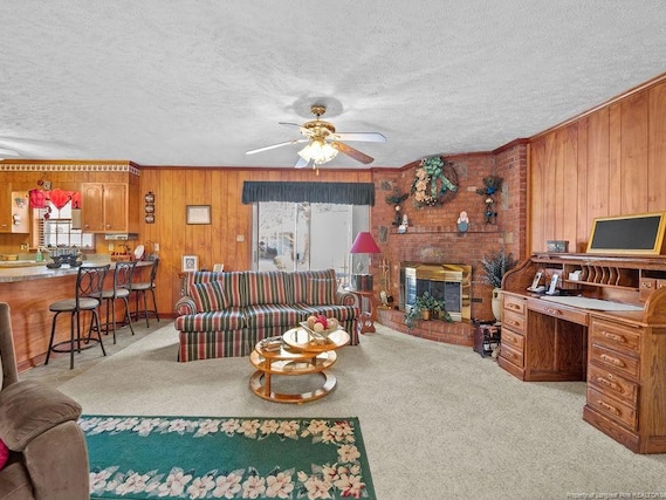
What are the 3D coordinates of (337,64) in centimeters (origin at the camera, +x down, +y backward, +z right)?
(-132, -227, 3)

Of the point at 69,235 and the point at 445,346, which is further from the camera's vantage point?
the point at 69,235

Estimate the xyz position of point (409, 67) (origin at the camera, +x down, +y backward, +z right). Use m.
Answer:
(-1.32, -2.33, 0.54)

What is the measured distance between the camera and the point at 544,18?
186 centimetres

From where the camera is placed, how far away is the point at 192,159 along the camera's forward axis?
4870 mm

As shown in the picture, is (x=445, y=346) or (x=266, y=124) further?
(x=445, y=346)

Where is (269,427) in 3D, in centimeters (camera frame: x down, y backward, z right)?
(122, -215, -44)

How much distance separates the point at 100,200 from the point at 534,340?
20.1 ft

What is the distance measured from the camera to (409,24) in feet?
6.17

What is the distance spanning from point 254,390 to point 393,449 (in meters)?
1.19

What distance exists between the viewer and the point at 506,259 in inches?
165

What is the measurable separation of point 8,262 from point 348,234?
538 cm

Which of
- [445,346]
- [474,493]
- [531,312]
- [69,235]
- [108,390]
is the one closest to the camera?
[474,493]

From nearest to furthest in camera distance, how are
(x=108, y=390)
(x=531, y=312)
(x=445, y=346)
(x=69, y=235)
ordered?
(x=108, y=390) < (x=531, y=312) < (x=445, y=346) < (x=69, y=235)

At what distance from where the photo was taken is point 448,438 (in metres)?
2.13

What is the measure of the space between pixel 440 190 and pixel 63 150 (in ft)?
17.7

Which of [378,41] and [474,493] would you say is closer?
[474,493]

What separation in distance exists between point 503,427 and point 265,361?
1.81 m

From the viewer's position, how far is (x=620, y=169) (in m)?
2.92

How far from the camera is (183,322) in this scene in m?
3.27

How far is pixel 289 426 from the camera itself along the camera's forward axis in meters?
2.17

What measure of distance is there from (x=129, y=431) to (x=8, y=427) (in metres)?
1.11

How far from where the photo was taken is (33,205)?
4.64m
